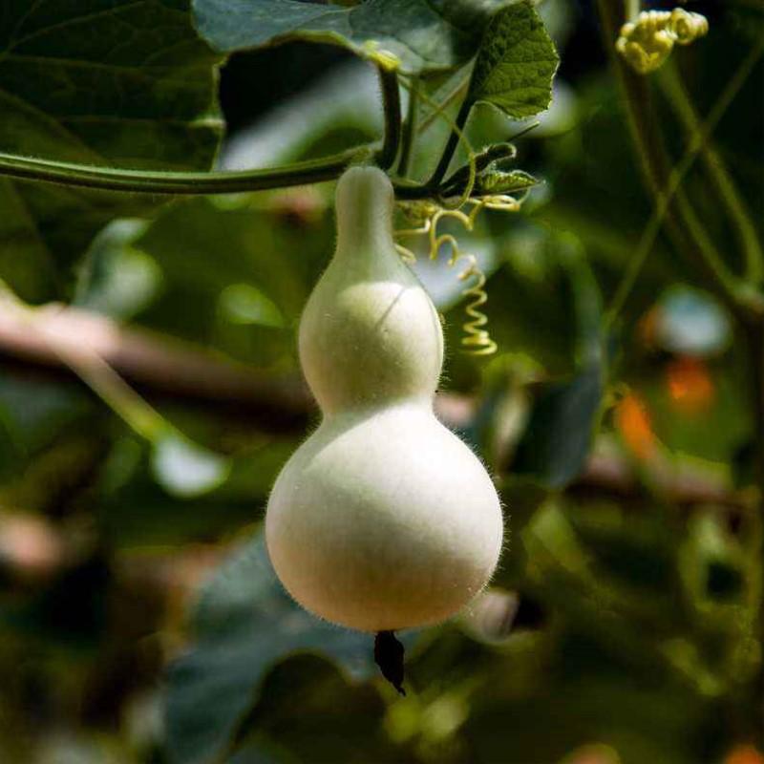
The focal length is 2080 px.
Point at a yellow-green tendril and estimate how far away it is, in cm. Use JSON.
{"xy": [435, 241], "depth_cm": 59.2}
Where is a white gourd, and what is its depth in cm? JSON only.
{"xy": [376, 446], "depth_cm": 47.7}
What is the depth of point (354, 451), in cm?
47.5
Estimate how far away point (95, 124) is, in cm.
66.0
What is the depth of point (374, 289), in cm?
50.5
